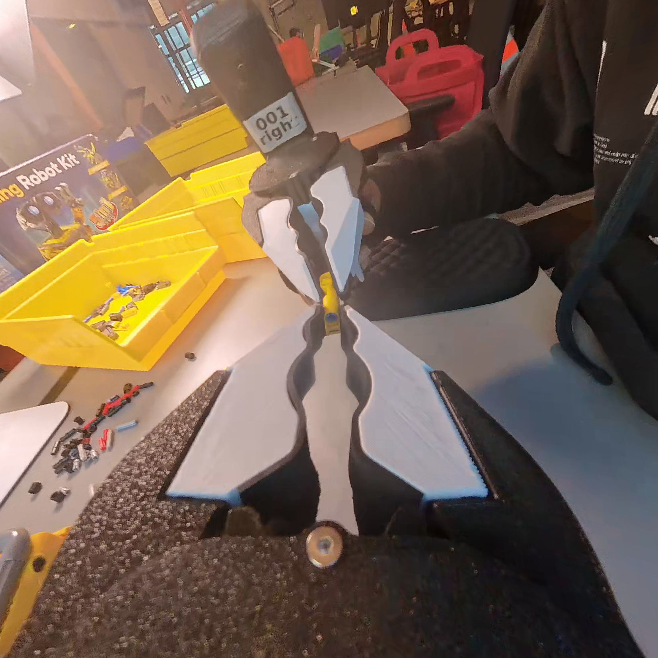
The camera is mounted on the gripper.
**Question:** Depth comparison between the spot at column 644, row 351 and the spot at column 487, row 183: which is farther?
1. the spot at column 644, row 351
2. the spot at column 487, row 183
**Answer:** 2

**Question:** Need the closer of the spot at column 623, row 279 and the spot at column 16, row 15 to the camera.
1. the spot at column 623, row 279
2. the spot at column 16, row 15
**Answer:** 1

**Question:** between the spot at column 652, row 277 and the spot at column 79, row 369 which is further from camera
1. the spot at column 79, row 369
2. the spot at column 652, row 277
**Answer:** 1

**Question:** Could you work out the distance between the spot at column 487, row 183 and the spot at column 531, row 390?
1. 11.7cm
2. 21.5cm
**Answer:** 2

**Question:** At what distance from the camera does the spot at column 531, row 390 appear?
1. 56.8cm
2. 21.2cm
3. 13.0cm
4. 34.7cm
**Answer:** 2

